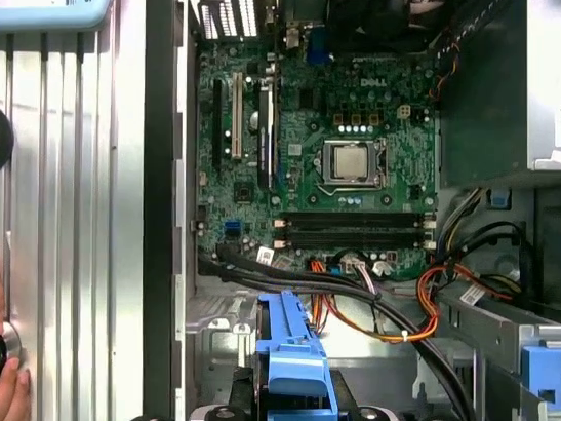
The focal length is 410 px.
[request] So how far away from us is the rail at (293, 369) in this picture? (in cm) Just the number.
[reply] 11.7
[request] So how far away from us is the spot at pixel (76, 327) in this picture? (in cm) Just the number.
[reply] 43.2
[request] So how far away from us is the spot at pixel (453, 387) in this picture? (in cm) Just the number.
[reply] 31.1
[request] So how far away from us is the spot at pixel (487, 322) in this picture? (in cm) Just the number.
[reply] 31.2
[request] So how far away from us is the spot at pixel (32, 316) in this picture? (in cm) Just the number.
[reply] 43.0
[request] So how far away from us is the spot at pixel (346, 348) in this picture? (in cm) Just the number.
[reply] 42.9
